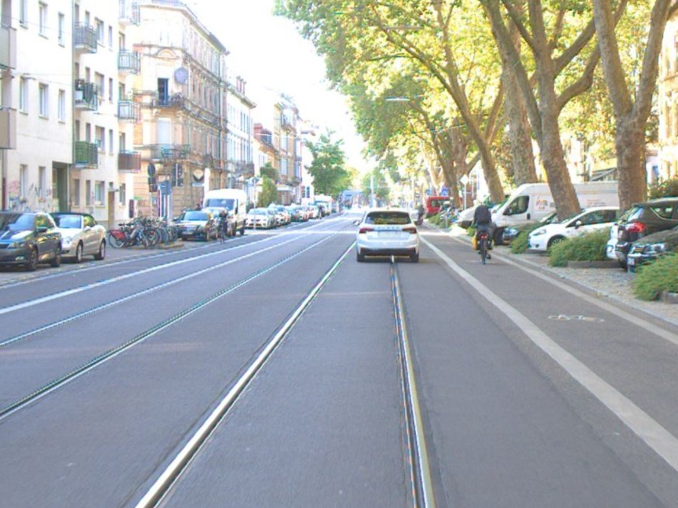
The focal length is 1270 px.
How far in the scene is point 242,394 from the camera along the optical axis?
1022cm

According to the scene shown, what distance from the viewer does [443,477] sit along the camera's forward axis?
278 inches

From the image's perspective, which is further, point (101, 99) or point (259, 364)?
point (101, 99)

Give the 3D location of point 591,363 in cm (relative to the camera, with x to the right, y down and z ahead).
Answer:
(250, 104, 1246)

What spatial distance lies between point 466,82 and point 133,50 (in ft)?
66.4

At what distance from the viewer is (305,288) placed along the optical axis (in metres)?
22.2

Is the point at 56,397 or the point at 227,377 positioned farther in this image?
the point at 227,377

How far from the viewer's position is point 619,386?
1081 cm

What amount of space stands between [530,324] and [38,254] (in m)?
19.2

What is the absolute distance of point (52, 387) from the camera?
10656 mm

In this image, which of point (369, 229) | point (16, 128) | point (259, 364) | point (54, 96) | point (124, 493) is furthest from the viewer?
point (54, 96)

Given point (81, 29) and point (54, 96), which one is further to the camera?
point (81, 29)

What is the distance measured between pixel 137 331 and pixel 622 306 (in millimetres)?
8468

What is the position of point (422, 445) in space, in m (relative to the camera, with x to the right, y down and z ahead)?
(0.54, 1.17, 8.19)

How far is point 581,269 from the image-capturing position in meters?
29.7

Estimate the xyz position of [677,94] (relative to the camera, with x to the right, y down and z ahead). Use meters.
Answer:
(19.70, -8.83, 72.49)

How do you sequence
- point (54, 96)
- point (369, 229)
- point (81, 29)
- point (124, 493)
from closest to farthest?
1. point (124, 493)
2. point (369, 229)
3. point (54, 96)
4. point (81, 29)

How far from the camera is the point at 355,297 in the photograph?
20.3 m

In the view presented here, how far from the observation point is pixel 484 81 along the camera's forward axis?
71.7 metres

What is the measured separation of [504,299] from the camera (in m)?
20.3

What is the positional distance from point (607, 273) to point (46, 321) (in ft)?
48.3

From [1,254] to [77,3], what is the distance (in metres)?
33.3

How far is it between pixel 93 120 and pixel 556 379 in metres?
56.7
